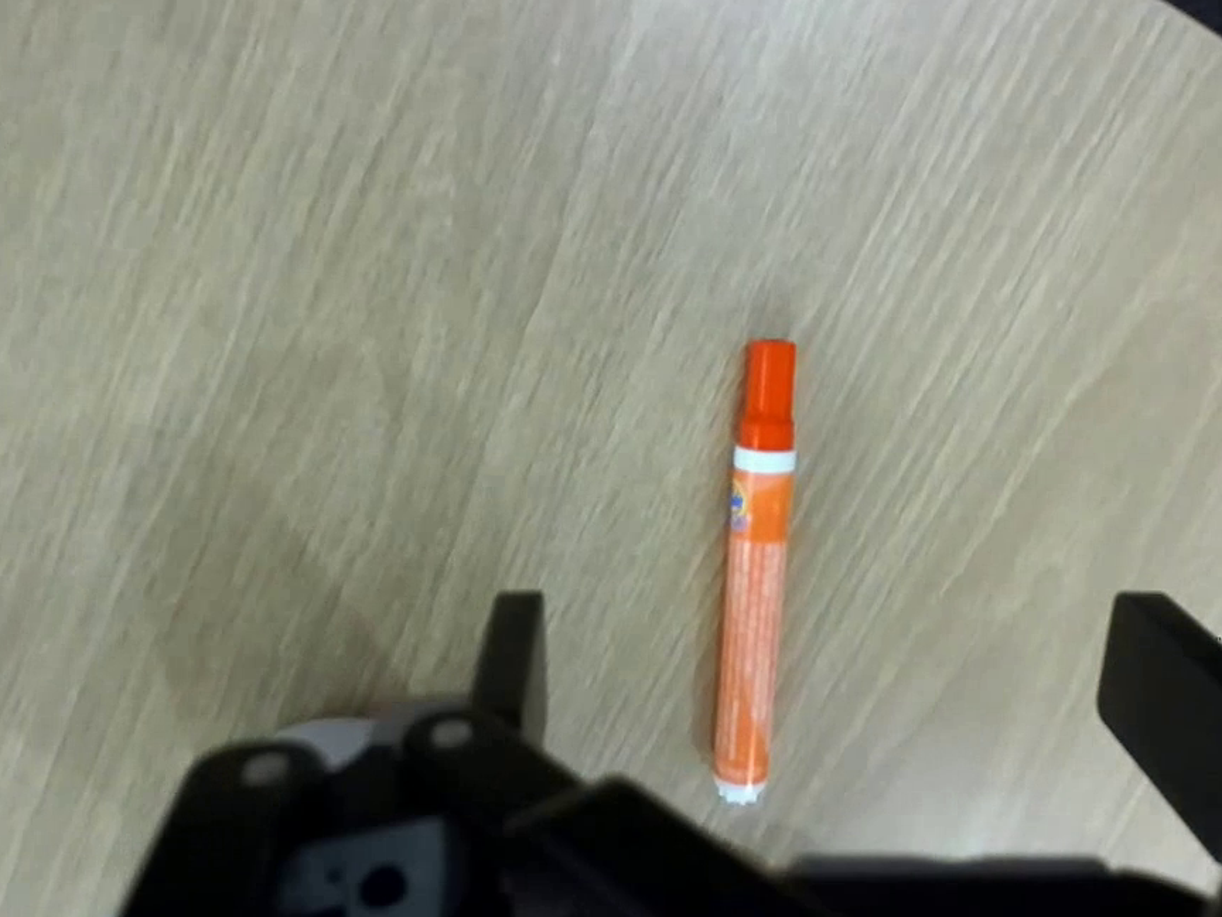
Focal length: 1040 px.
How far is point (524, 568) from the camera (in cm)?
28.4
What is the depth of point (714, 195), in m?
0.262
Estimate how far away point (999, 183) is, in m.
0.269
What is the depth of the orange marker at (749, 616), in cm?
29.4
